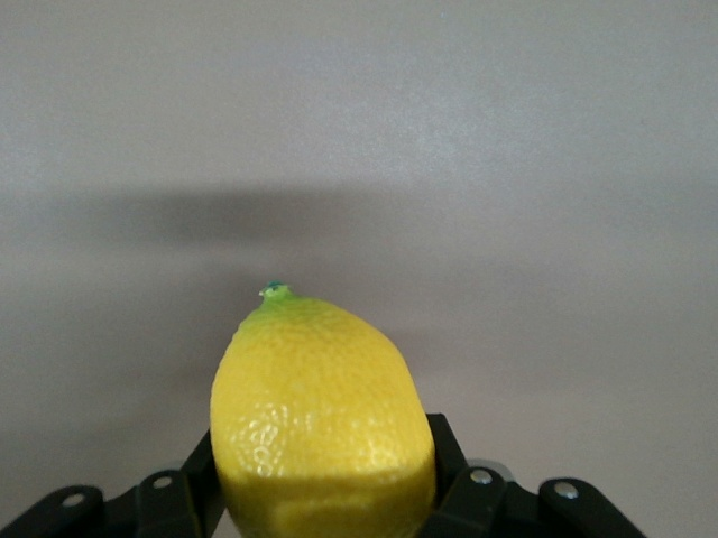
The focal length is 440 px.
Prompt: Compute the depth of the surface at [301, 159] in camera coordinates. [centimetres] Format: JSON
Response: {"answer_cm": 23.2}

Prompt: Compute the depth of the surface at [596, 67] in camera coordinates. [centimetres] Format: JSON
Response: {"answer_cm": 22.7}

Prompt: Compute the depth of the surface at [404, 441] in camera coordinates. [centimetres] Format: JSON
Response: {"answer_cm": 11.1}

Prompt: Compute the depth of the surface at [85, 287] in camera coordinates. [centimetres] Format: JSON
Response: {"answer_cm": 24.2}

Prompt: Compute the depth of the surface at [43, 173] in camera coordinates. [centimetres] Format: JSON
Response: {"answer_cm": 22.9}

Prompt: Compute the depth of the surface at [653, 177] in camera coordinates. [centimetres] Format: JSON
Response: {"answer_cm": 24.1}

